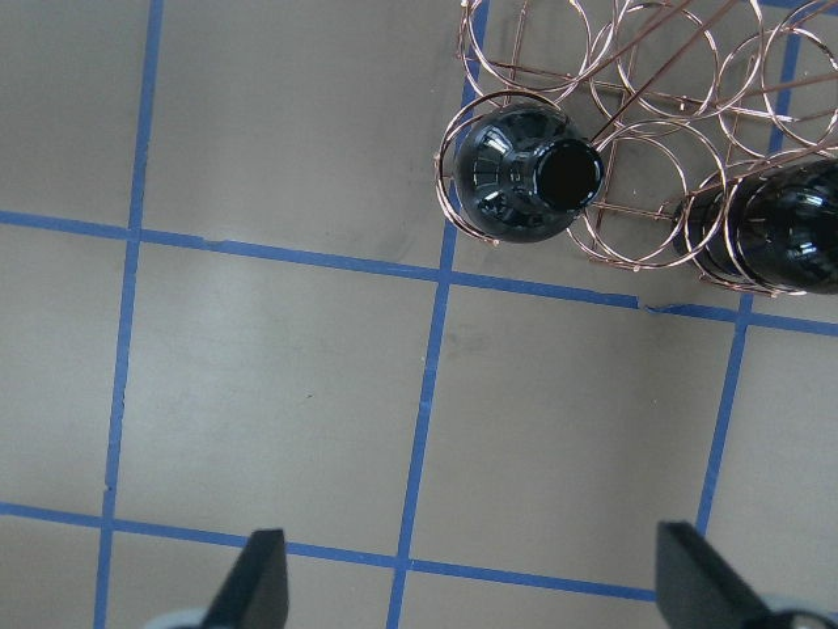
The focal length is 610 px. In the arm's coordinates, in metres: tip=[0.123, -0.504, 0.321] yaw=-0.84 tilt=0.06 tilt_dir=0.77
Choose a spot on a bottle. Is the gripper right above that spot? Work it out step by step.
Bottle: at (528, 171)
Spot straight below the gripper: (439, 367)
Offset right in the picture: about 0.030 m
Offset up in the picture: about 0.108 m
Picture right, in the arm's axes = (cos(yaw), sin(yaw)) = (cos(-0.84), sin(-0.84)) = (0.667, -0.745)
Picture up, in the arm's axes = (-sin(yaw), cos(yaw)) = (0.745, 0.667)
Move = offset right * picture right + offset up * picture up = 0.030 * (0.667, -0.745) + 0.108 * (0.745, 0.667) = (0.100, 0.050) m
Goal = tip + move = (0.123, -0.504) + (0.100, 0.050) = (0.223, -0.454) m
Distance to move = sqrt(0.100^2 + 0.050^2) = 0.112 m
Lined up (within 0.02 m)? 0.112 >= 0.02, so no
